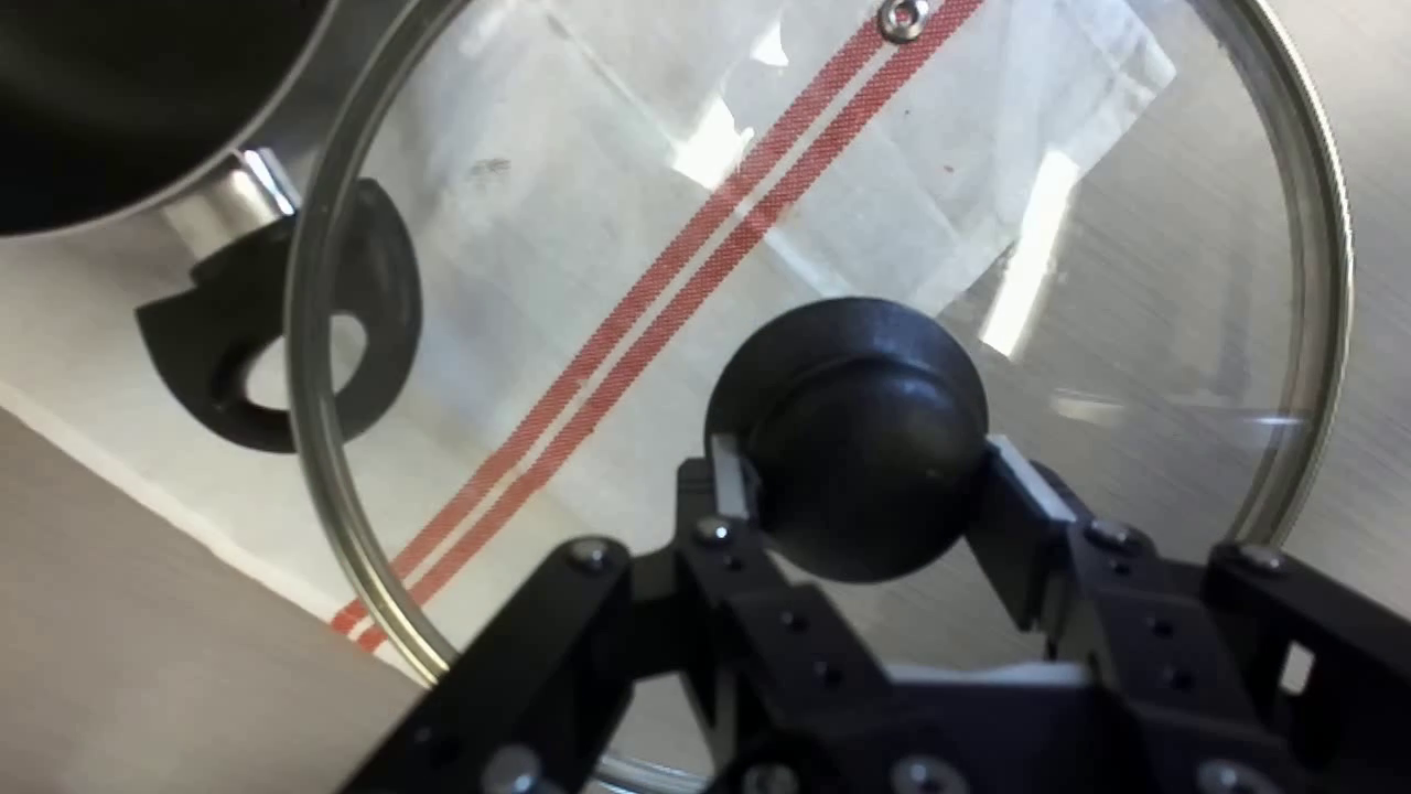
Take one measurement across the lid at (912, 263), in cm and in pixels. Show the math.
Real size ≈ 25.4 cm
Opposite edges: (288, 360), (1344, 197)
Size in pixels = √((1344 − 288)² + (360 − 197)²) = 1069 px
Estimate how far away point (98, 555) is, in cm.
37.1
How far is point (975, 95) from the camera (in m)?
0.281
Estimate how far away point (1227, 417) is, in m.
0.324
